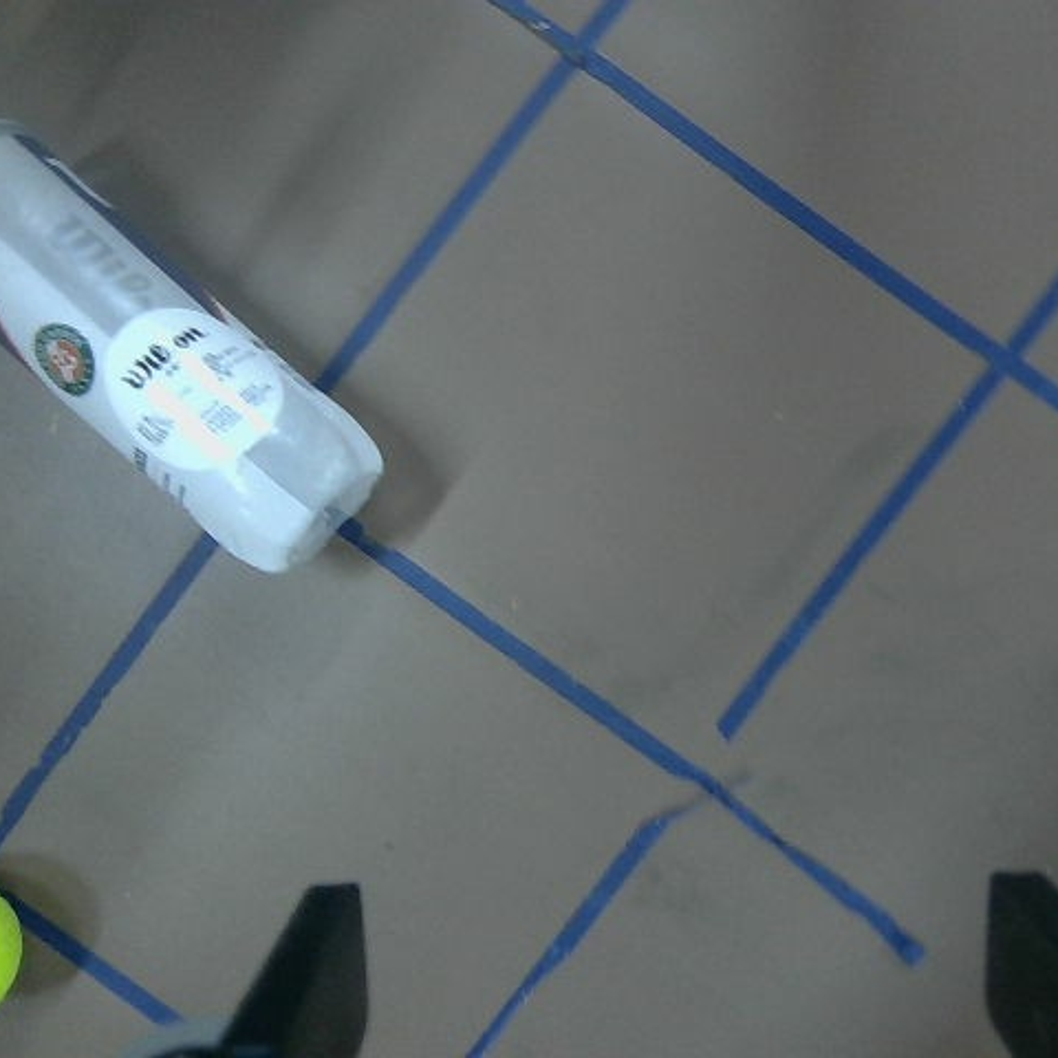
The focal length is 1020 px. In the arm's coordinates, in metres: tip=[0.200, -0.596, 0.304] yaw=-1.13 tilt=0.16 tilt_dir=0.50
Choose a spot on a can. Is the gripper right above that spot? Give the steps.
Can: pixel (137, 375)
Spot straight below the gripper: (635, 696)
Error right in the image ≈ -0.190 m
Error up in the image ≈ 0.136 m
Image right, in the arm's axes = (cos(yaw), sin(yaw)) = (cos(-1.13), sin(-1.13)) = (0.427, -0.904)
Image up, in the arm's axes = (-sin(yaw), cos(yaw)) = (0.904, 0.427)
Move = error right · image right + error up · image up = -0.190 · (0.427, -0.904) + 0.136 · (0.904, 0.427) = (0.042, 0.230) m
New position = tip + move = (0.200, -0.596) + (0.042, 0.230) = (0.242, -0.366) m
Distance to move = √(0.042² + 0.230²) = 0.234 m
Lined up (within 0.02 m)? 0.234 ≥ 0.02, so no
